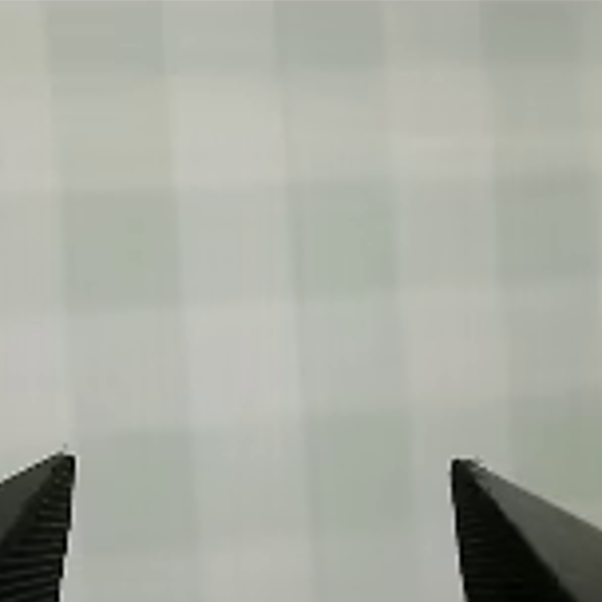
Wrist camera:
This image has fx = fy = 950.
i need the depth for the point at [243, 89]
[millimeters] Somewhere near 331 millimeters.
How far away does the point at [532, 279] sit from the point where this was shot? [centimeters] I'd estimate 35.2 centimeters.
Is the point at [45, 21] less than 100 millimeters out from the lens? No.
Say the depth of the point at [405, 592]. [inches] I'd say 13.1 inches.
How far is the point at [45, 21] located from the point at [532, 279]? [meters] Straight line: 0.192 meters.
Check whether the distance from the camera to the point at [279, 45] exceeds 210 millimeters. Yes.
